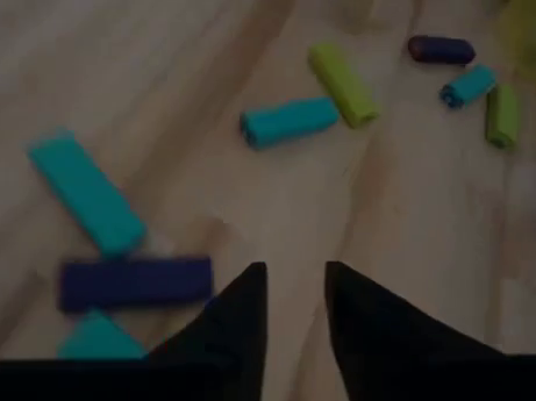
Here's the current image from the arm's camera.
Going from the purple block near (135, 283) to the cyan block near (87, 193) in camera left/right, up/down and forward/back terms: 1.1 inches to the left, 1.8 inches up and 0.4 inches forward.
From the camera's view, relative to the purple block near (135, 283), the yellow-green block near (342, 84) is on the right.
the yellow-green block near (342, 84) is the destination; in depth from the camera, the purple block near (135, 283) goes farther
